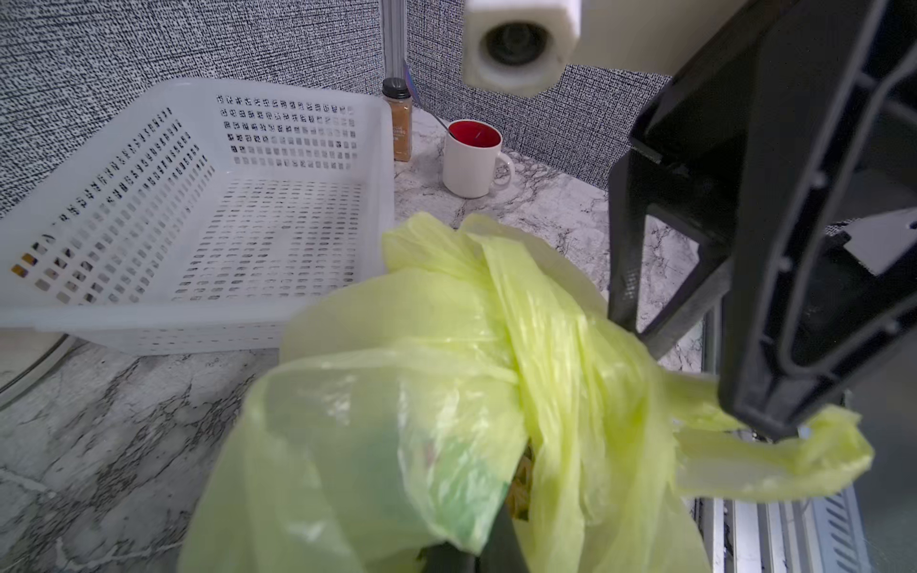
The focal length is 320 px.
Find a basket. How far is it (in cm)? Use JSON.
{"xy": [149, 198], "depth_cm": 32.0}
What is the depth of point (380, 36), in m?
0.65
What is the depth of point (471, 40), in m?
0.07
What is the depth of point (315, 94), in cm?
40.5
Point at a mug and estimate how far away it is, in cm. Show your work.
Location: (472, 164)
Edges: (477, 197), (480, 122)
Span in the image = √((480 - 477)² + (197 - 122)²) = 75 px
Actual span ≈ 10.9 cm
Distance = focal length × actual span / span in the image = 320 × 10.9 / 75 = 46.5 cm
